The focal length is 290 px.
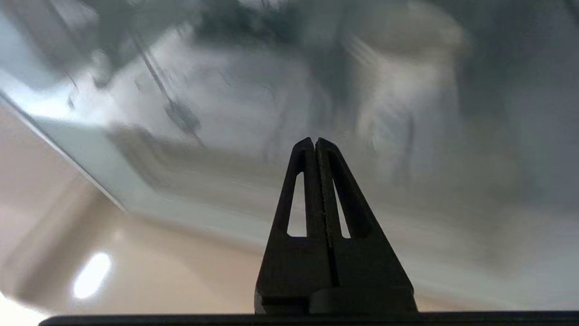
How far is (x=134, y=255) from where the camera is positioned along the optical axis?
0.935 ft

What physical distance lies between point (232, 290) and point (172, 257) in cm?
6.9

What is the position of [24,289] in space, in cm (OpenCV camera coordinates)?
(-23.5, 11.3, 25.7)

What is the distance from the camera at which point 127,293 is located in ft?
0.868

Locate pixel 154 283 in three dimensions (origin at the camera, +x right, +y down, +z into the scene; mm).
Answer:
(-125, 112, 269)

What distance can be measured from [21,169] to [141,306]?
9.85 inches

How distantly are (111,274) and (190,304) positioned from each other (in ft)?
0.283

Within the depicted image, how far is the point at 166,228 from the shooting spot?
0.301 metres

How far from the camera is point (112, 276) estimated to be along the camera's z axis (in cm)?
27.4

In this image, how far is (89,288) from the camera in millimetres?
268

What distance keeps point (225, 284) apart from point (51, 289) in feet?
0.537

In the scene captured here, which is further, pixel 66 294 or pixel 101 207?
pixel 101 207

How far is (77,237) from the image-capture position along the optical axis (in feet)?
0.967

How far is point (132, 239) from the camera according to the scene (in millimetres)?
294

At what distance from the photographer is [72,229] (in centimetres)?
28.8

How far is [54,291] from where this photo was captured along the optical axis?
10.56 inches

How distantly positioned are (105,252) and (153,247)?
4.9 centimetres

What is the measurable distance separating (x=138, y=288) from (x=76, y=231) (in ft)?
0.307

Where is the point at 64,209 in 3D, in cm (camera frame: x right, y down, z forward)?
(-22.2, 4.6, 28.7)
